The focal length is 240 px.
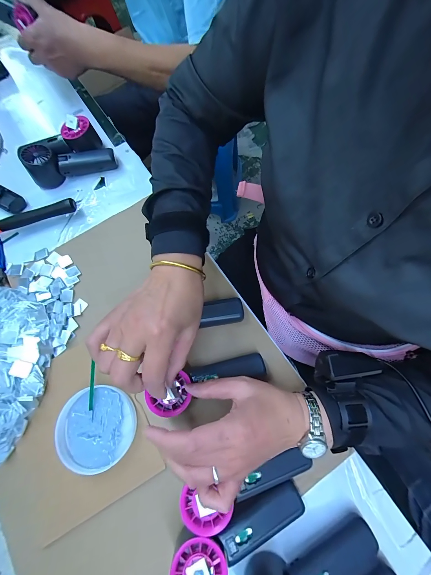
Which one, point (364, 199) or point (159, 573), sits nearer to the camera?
point (364, 199)

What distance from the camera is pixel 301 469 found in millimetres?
286

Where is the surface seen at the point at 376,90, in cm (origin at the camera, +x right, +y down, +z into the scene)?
(10.2, -12.4, 15.3)

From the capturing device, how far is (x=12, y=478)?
30.8 centimetres

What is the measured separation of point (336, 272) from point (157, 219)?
195 millimetres

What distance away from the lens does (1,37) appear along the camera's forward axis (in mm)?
648

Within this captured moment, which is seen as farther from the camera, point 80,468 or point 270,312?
point 270,312

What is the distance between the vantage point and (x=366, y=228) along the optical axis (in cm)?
19.0

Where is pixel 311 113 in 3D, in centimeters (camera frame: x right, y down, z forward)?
(7.4, -13.4, 18.6)

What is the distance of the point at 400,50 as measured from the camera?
13.7 centimetres

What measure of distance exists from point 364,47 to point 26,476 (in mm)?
542

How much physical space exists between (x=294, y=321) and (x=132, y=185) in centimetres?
38.6

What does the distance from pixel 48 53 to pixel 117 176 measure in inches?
10.75

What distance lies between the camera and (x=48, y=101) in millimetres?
570

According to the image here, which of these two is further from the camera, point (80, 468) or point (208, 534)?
point (80, 468)

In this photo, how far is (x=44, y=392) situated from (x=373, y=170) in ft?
1.504

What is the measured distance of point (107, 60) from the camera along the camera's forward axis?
0.474 meters

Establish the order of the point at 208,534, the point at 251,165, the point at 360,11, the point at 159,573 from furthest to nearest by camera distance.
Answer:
the point at 251,165, the point at 159,573, the point at 208,534, the point at 360,11

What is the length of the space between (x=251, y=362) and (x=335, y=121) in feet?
0.891

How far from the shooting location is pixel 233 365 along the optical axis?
1.065ft

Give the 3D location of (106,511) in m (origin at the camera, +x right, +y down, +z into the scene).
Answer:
(-0.138, 0.285, 0.306)

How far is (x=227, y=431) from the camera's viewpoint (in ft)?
0.726

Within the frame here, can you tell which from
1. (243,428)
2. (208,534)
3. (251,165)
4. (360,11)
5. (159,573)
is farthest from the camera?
(251,165)
